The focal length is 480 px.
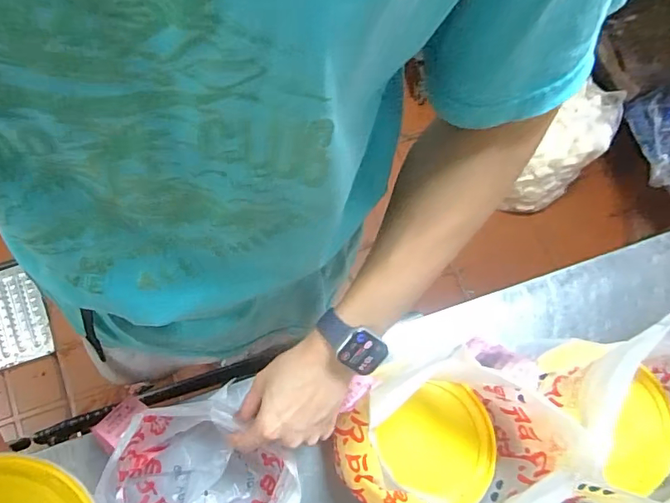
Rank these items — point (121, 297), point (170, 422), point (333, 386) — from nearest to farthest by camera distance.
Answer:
1. point (121, 297)
2. point (333, 386)
3. point (170, 422)

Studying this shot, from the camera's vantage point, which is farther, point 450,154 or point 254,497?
point 254,497

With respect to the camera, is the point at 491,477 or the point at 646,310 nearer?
the point at 491,477

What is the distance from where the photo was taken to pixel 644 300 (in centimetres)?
72.0

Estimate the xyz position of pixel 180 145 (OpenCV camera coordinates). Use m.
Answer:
(-0.078, -0.052, 0.238)

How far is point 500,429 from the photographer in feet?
1.787

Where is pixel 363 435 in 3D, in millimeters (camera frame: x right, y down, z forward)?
(25, 181, 463)

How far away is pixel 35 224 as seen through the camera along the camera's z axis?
243 mm

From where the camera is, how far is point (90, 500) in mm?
378

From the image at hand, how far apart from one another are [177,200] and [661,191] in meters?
1.810

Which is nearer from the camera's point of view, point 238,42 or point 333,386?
point 238,42

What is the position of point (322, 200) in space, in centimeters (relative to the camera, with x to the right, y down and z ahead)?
(-1.1, -2.9, 29.8)

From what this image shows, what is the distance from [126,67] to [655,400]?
2.111 ft

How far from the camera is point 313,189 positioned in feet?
0.932

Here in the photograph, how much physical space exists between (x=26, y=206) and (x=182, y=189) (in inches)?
3.29

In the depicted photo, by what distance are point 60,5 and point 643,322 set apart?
74.7cm

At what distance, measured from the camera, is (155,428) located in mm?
483

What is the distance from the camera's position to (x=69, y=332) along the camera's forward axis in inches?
47.03

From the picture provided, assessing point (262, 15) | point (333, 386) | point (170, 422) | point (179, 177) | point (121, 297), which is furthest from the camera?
point (170, 422)

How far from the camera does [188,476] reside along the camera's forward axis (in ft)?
1.655

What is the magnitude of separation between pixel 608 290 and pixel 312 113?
609 millimetres

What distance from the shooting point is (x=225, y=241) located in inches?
12.14

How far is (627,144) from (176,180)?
1914mm
